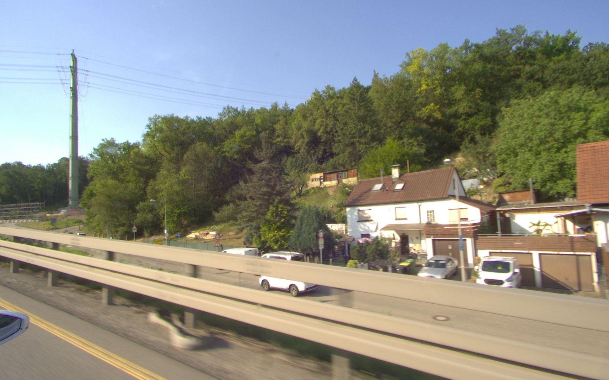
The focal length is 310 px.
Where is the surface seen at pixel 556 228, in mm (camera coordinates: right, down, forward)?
(20206, 2544, 25054)

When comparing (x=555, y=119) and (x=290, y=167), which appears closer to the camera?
(x=555, y=119)

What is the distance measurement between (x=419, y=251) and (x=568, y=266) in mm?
10986

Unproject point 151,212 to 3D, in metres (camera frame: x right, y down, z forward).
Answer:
(-28.77, 2.95, 58.46)

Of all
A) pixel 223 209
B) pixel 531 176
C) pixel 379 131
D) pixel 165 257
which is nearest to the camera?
pixel 531 176

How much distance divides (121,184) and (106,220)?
369 inches

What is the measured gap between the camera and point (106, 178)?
76469 mm

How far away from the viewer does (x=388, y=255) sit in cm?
2922

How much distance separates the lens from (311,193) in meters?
57.8

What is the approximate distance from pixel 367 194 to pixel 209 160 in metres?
40.9

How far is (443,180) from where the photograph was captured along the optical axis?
29592mm

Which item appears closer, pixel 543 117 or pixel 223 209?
pixel 543 117

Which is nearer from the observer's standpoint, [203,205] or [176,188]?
[176,188]

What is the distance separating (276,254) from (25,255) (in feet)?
65.6

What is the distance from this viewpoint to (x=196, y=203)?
5866 centimetres

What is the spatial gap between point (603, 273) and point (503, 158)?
728 inches

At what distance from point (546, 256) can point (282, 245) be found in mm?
19635

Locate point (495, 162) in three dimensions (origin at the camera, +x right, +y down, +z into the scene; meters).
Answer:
(22.63, -3.81, 36.94)

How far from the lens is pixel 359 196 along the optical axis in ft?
113

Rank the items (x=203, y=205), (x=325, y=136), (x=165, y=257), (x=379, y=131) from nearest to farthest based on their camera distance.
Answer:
(x=165, y=257) < (x=379, y=131) < (x=203, y=205) < (x=325, y=136)

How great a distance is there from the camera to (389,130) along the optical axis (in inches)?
2282

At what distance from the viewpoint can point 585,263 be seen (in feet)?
64.1

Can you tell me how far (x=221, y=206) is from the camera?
63.1 meters
